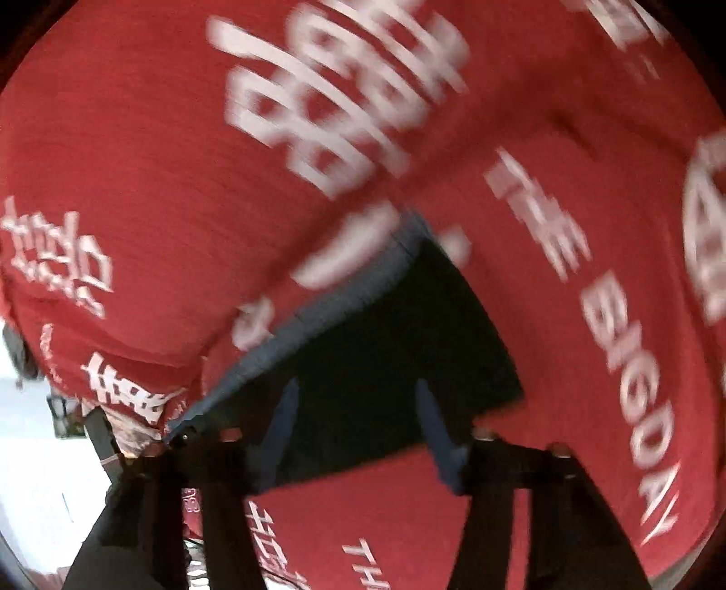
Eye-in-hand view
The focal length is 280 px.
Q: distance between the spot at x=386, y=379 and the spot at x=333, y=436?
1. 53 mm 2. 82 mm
2.
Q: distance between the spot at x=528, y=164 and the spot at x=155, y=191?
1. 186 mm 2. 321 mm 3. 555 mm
2.
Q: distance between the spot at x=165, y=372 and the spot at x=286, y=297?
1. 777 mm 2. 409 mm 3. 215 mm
2.
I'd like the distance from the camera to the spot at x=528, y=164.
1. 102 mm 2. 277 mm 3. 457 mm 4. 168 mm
4.
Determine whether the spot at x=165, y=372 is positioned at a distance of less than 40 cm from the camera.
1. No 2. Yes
1.
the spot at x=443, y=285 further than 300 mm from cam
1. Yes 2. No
2.
